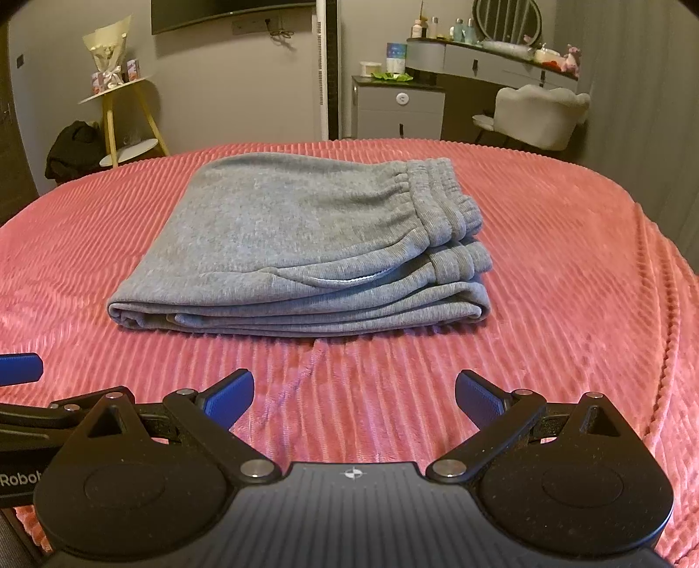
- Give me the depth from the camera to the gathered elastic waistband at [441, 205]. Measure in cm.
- 26.5cm
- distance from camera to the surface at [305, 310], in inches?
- 9.7in
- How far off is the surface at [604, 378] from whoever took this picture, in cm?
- 21.7cm
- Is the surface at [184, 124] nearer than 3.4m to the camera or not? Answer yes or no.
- Yes
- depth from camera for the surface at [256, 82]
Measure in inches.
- 59.5in
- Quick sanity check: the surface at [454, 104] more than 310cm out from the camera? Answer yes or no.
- No
